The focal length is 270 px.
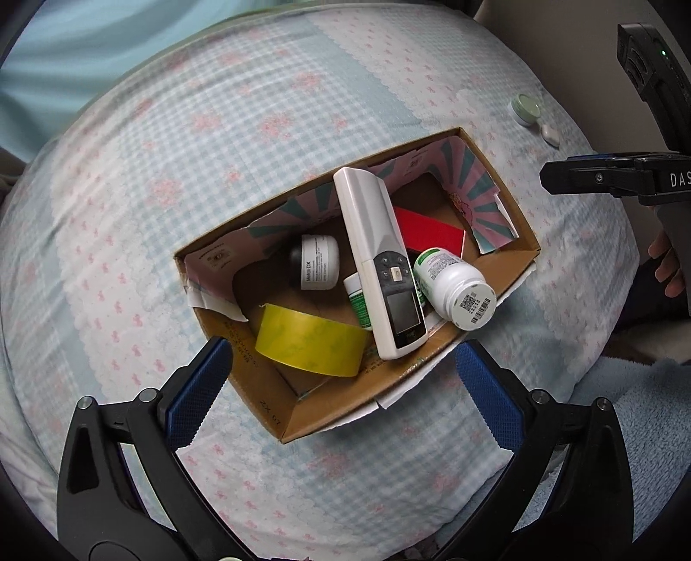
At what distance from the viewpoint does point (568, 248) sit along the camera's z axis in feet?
1.233

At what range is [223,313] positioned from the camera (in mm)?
219

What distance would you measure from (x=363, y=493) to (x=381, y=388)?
0.208 metres

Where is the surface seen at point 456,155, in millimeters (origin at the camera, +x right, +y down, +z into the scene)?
(132, -133, 277)

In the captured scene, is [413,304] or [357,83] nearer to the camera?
[413,304]

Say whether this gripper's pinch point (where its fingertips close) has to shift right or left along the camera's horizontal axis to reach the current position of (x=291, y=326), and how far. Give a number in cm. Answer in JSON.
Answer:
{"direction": "left", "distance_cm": 4.2}

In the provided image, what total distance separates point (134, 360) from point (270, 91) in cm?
43.8

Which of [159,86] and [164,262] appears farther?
[159,86]

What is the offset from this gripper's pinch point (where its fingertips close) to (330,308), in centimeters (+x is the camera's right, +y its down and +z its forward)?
(-1.7, 1.2, 16.1)

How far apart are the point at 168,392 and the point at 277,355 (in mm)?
134

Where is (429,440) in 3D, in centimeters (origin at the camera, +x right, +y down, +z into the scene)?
(10.7, 22.3, 27.5)

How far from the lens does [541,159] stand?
0.412m

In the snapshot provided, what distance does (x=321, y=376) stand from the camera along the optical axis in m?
0.270

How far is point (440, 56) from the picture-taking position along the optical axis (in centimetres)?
43.1

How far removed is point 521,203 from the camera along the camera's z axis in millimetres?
375

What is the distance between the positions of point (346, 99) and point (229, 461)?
1.754 ft

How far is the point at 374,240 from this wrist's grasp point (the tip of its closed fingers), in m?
0.094

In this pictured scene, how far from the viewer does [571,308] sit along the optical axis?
1.140 feet

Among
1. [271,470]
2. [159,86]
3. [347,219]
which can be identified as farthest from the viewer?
[159,86]

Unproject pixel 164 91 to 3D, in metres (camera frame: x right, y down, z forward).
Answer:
(-0.329, -0.317, 0.316)

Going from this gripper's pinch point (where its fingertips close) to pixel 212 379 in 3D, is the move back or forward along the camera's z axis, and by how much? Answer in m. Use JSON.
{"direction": "back", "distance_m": 0.043}

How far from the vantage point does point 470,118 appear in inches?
15.53

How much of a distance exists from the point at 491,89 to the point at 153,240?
2.305 feet

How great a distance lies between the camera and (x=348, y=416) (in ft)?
0.611

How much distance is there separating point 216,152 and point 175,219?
4.19 inches

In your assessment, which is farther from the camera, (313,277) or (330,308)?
(330,308)

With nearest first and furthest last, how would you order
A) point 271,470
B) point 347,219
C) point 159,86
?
point 347,219 → point 271,470 → point 159,86
